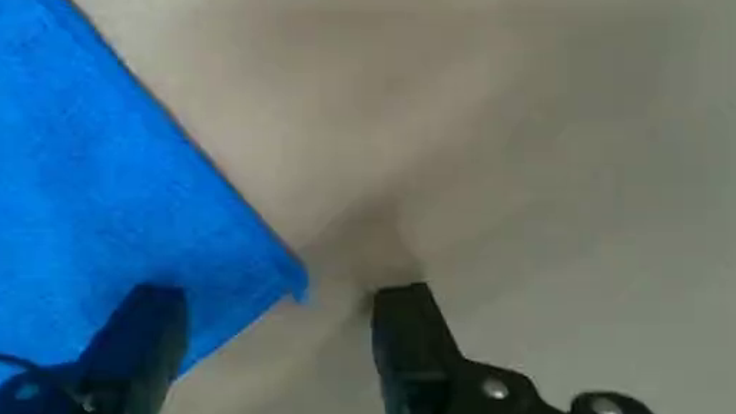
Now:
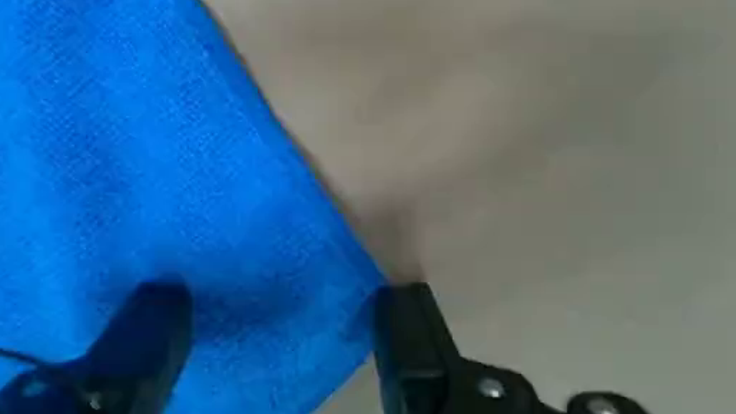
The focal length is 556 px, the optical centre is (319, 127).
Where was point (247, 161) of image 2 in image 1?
[97, 120]
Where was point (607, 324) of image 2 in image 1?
[493, 268]
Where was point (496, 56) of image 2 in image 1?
out of view
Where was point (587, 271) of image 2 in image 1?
[464, 214]
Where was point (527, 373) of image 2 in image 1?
hidden
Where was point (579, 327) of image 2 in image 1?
[463, 273]
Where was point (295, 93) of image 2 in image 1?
[137, 46]
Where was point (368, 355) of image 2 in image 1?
[250, 316]
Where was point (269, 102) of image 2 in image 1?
[112, 56]
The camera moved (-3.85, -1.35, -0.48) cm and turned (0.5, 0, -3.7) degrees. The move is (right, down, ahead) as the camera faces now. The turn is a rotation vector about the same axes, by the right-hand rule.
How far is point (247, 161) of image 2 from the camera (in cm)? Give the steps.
Match in image 1: (97, 120)
Lens distortion: small
Without the rotation = (97, 120) rotated by (-0.5, 0, 3.7) degrees = (98, 111)
Parallax in x = 98 - 247 = -149 px
Pixels from centre = 98 - 319 = -221 px
Depth = (focal length * move right - pixels from centre * move ahead) / parallax = (556 * (-3.85) - (-221) * (-0.48)) / (-149) = (-2140.6 - 106.08) / (-149) = -2246.68 / (-149) = 15.1 cm
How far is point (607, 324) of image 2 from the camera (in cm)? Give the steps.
Match in image 1: (493, 268)
Lens distortion: small
Without the rotation = (493, 268) rotated by (-0.5, 0, 3.7) degrees = (484, 284)
Parallax in x = 484 - 607 = -123 px
Pixels from centre = 484 - 319 = 165 px
Depth = (focal length * move right - pixels from centre * move ahead) / parallax = (556 * (-3.85) - 165 * (-0.48)) / (-123) = (-2140.6 - (-79.2)) / (-123) = -2061.4 / (-123) = 16.8 cm
